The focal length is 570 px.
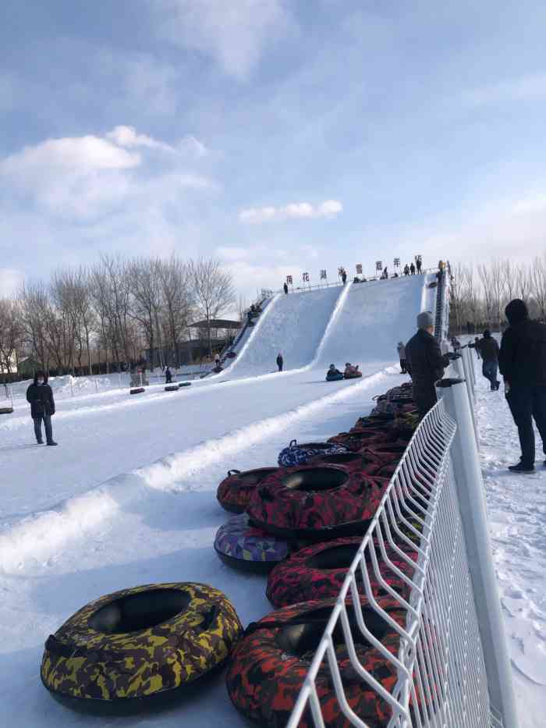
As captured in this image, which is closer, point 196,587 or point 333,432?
point 196,587

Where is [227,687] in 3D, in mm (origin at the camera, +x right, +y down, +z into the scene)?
(-229, 1628, 2848)

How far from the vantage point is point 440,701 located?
1766 millimetres

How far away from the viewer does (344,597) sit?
119 cm

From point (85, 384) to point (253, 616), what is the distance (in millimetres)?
34668

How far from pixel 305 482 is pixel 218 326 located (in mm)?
63135

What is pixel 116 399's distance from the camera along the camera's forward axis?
24875mm

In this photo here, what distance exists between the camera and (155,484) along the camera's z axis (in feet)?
25.2

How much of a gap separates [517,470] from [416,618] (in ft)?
20.1

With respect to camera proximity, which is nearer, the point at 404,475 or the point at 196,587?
the point at 404,475

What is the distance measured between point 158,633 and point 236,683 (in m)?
0.53

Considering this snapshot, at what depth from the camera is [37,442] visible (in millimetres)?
13305

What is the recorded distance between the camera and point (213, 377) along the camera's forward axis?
125 ft

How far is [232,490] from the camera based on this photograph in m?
6.21

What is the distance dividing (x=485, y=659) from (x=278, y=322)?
4915 centimetres

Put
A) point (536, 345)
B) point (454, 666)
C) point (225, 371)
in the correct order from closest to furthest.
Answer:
point (454, 666) < point (536, 345) < point (225, 371)

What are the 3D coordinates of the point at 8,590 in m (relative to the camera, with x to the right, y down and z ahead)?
(-2.21, 1.89, 4.73)

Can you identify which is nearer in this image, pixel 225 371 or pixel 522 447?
pixel 522 447

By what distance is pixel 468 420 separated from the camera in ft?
11.1

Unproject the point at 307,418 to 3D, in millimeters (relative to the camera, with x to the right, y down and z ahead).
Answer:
(872, 1371, 14219)

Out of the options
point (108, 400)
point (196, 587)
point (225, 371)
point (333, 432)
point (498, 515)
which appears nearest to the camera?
point (196, 587)

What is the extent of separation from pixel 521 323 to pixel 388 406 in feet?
16.4

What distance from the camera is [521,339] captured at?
6.69 metres
